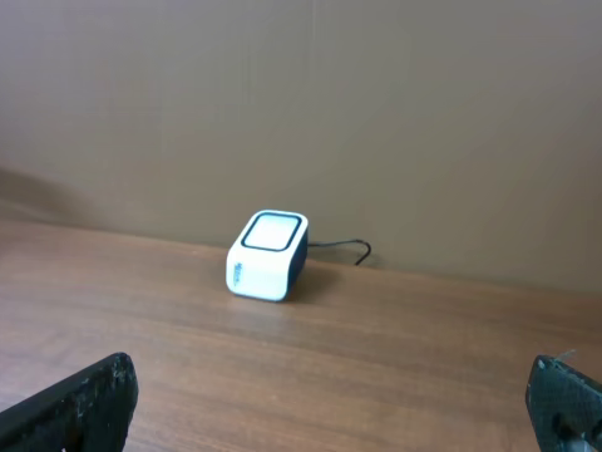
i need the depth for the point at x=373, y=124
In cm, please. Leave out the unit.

58.3

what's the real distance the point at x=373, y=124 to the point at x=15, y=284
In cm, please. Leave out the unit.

55.2

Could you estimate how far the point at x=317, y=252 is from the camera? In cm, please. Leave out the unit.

68.0

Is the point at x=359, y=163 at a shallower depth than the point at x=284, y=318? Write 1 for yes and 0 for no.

0

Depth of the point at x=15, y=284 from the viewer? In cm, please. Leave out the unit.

59.7

